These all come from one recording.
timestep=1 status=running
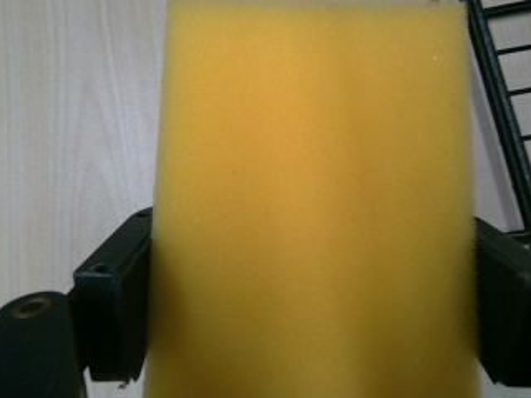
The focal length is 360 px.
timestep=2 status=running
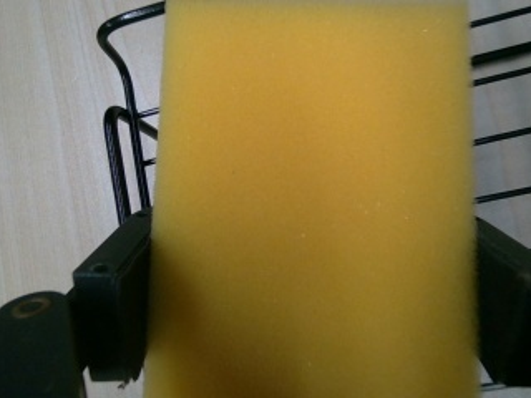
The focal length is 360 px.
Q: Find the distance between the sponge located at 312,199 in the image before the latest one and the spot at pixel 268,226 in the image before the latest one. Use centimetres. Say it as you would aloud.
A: one centimetre
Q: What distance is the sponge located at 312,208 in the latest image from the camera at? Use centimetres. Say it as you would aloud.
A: six centimetres
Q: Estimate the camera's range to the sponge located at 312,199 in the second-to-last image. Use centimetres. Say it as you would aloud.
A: six centimetres
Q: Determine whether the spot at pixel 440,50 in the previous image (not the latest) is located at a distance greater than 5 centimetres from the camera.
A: yes
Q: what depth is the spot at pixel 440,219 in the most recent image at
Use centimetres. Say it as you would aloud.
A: seven centimetres
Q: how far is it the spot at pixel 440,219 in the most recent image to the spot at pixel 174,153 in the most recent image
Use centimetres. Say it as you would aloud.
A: five centimetres
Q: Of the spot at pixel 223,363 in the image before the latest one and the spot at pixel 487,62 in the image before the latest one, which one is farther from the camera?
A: the spot at pixel 487,62 in the image before the latest one
